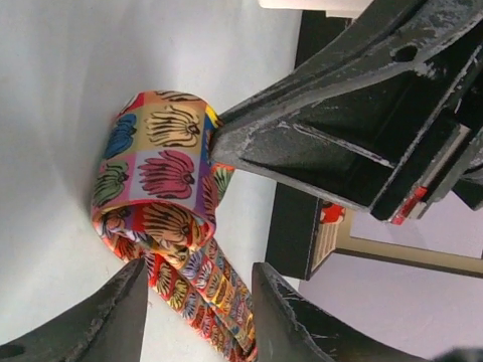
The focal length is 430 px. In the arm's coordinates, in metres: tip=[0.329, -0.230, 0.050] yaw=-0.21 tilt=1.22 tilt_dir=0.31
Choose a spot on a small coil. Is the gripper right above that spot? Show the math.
Small coil: at (162, 174)
Spot straight below the gripper: (84, 247)
Gap right in the picture ~ 0.001 m
Gap up in the picture ~ 0.033 m
Picture right, in the arm's axes = (cos(yaw), sin(yaw)) = (cos(-0.21), sin(-0.21)) = (0.978, -0.208)
Picture up, in the arm's axes = (-sin(yaw), cos(yaw)) = (0.208, 0.978)
Move = gap right * picture right + gap up * picture up = 0.001 * (0.978, -0.208) + 0.033 * (0.208, 0.978) = (0.008, 0.032) m
New position = tip + move = (0.329, -0.230) + (0.008, 0.032) = (0.337, -0.198) m
Length of the move = sqrt(0.008**2 + 0.032**2) = 0.033 m
Lined up (within 0.02 m)? 0.033 >= 0.02, so no
